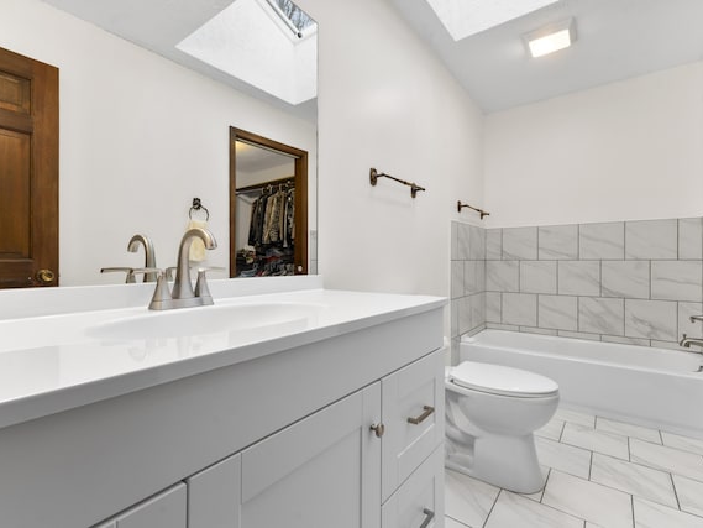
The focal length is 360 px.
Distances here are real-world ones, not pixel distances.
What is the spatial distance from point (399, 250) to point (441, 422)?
3.35 ft

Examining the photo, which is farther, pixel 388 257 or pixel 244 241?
pixel 388 257

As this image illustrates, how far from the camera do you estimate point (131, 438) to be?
0.41 m

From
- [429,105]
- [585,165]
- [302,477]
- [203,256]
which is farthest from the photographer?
[585,165]

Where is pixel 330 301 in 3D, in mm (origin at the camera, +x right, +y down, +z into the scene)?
(-64, 114, 1122)

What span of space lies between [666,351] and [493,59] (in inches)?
89.3

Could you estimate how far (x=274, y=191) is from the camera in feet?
4.45

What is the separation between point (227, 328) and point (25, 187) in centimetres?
53

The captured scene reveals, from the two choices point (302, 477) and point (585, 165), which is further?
point (585, 165)

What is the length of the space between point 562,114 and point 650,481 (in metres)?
2.54

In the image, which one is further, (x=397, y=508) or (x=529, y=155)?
(x=529, y=155)

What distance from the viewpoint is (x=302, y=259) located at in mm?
1448

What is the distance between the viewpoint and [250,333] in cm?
59

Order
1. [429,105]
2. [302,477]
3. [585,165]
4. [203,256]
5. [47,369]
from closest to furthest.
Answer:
[47,369] → [302,477] → [203,256] → [429,105] → [585,165]

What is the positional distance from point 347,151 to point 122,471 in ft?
4.78

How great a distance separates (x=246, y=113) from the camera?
1258 millimetres

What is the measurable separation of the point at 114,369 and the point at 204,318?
530 mm

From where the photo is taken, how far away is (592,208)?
9.17ft

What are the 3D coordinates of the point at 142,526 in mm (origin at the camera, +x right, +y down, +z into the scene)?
(-241, 303, 420)

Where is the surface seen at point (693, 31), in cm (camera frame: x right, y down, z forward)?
(199, -135, 211)

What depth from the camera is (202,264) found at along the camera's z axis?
3.57ft

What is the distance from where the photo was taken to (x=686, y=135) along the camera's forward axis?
97.5 inches

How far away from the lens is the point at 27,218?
77 centimetres
